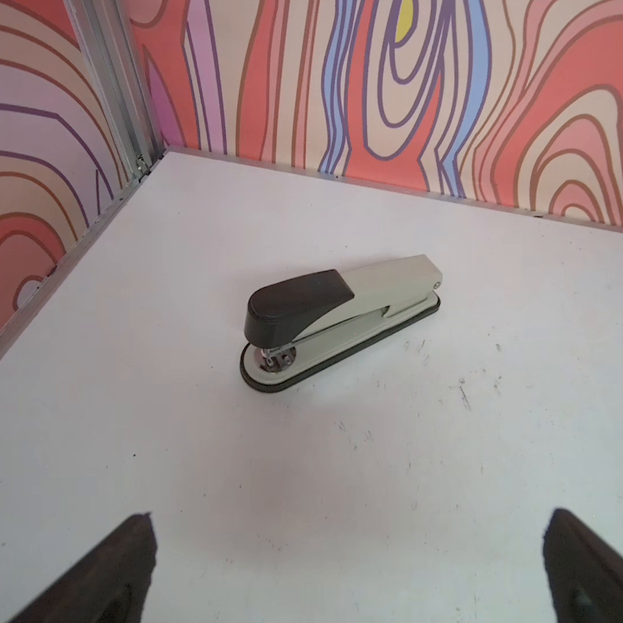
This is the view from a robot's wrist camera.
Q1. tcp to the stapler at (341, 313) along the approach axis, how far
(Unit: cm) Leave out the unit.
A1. 15.8

